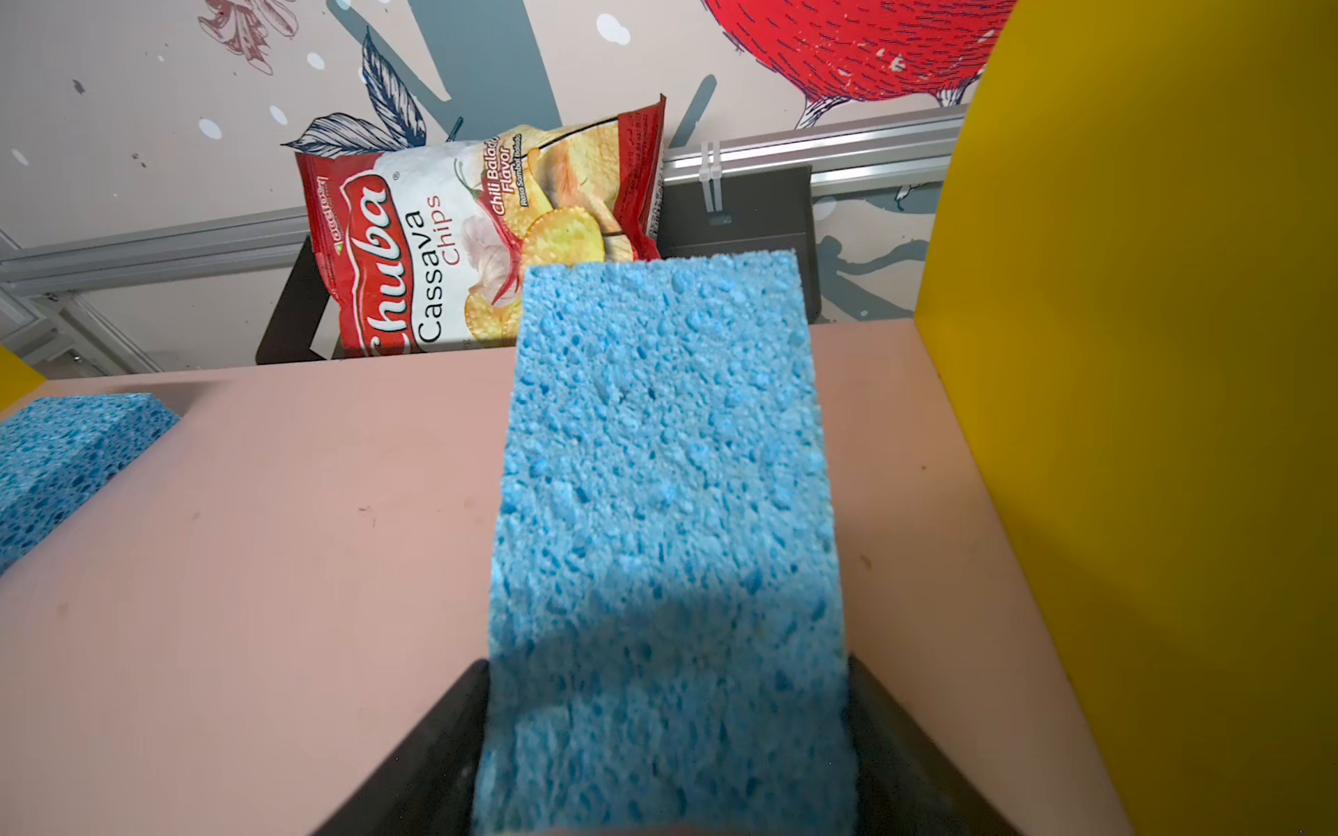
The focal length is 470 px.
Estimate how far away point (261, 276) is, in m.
0.494
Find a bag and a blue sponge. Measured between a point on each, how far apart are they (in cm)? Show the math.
Bag: pixel (434, 224), depth ≈ 31.2 cm
Blue sponge: pixel (666, 634), depth ≈ 9.0 cm
Gap across the image ≈ 21.9 cm
Depth gap = 31.2 - 9.0 = 22.2 cm
Straight-line distance = √(gap across the image² + depth gap²) = √(21.9² + 22.2²) = 31.2 cm
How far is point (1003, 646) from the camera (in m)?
0.107
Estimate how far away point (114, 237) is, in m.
0.441
